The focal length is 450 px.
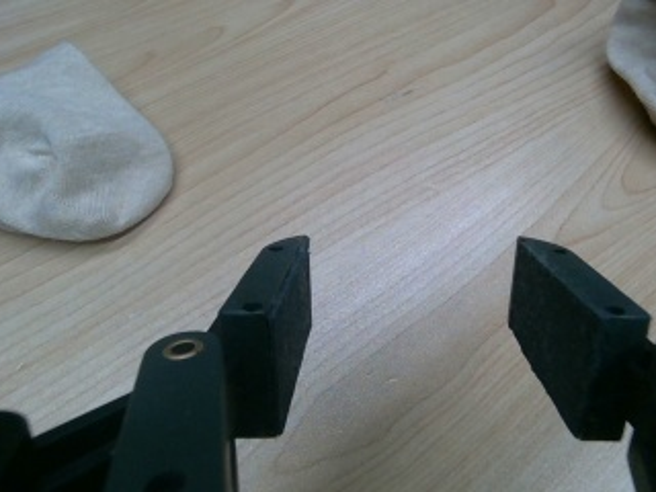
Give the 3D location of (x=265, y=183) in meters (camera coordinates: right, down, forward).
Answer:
(-0.026, -0.027, 0.196)

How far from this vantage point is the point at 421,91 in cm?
22.4

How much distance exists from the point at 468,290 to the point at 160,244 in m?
0.121

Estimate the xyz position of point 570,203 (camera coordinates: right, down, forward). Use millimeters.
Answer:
(102, -18, 177)

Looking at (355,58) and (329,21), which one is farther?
(329,21)

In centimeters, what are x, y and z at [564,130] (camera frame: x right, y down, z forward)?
(11.3, -5.5, 20.1)

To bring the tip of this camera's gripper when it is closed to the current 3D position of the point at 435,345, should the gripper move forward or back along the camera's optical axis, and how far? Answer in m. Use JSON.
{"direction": "forward", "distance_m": 0.037}

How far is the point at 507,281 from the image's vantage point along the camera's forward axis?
160 mm

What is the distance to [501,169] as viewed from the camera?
191mm

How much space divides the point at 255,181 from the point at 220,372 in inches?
5.54

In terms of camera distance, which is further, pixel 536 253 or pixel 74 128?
pixel 74 128

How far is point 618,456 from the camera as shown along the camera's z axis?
0.125 meters

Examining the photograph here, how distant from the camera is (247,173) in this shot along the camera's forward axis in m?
0.201

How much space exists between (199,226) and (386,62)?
0.444ft

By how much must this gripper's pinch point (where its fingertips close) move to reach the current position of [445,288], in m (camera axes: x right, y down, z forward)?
(0.023, 0.008, 0.049)

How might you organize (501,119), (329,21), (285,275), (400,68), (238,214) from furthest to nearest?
1. (329,21)
2. (400,68)
3. (501,119)
4. (238,214)
5. (285,275)

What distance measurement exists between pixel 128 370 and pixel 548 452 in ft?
0.448

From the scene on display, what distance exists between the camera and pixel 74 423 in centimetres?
6.8

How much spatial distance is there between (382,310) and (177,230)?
89mm

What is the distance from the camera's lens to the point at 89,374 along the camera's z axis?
0.155m

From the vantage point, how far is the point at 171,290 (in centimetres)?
17.0

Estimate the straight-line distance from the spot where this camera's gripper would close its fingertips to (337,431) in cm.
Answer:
5.8

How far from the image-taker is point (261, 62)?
0.808ft

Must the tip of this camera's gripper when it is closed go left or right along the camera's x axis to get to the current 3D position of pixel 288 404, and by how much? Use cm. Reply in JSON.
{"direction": "left", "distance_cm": 2.7}

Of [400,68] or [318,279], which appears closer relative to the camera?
[318,279]

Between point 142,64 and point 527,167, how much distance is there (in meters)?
0.209

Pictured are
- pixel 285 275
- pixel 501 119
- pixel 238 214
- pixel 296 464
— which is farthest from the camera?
pixel 501 119
